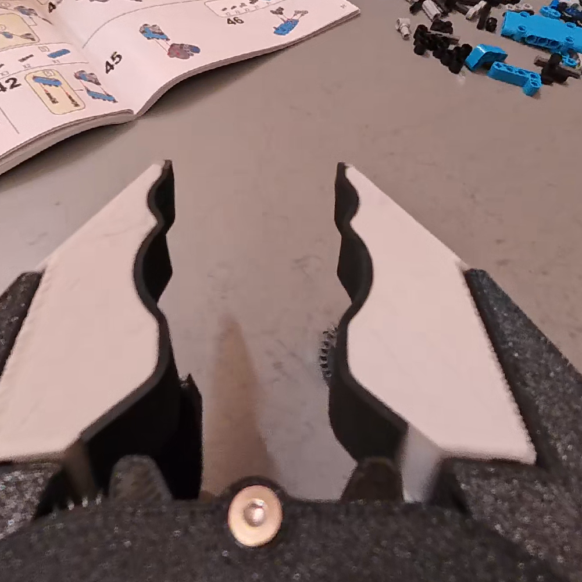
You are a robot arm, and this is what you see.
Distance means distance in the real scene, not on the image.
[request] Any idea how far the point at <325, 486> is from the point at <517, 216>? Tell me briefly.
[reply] roughly 16.8 cm
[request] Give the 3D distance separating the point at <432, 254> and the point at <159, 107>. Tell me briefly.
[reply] I get 19.4 cm.
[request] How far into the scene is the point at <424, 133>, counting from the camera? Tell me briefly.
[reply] Approximately 26.6 cm.
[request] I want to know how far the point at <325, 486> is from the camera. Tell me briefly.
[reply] 18.1 cm, roughly.
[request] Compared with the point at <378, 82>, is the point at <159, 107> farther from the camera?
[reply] no
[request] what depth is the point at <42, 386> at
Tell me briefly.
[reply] It's about 7.1 cm away.
